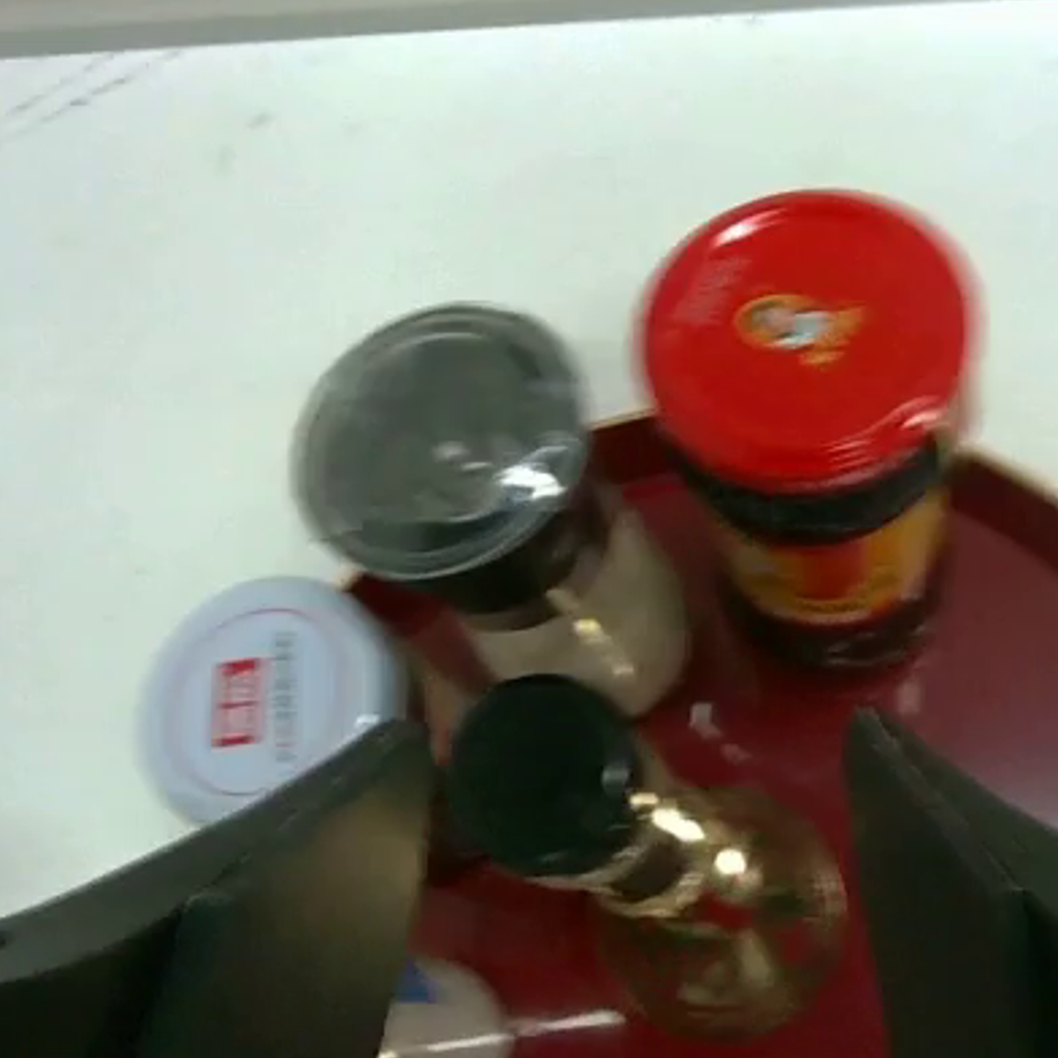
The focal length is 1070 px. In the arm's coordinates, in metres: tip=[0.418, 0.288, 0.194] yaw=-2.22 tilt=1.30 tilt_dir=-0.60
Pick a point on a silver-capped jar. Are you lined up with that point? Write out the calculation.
Silver-capped jar: pixel (439, 450)
Going straight down, the gripper lands at: (772, 908)
Gap right in the picture ≈ -0.047 m
Gap up in the picture ≈ 0.071 m
Picture right, in the arm's axes = (cos(yaw), sin(yaw)) = (cos(-2.22), sin(-2.22)) = (-0.605, -0.797)
Picture up, in the arm's axes = (-sin(yaw), cos(yaw)) = (0.797, -0.605)
Move = gap right × picture right + gap up × picture up = -0.047 × (-0.605, -0.797) + 0.071 × (0.797, -0.605) = (0.085, -0.005) m
New position = tip + move = (0.418, 0.288) + (0.085, -0.005) = (0.503, 0.283) m
Distance to move = √(0.085² + (-0.005)²) = 0.085 m
Lined up (within 0.02 m)? 0.085 ≥ 0.02, so no
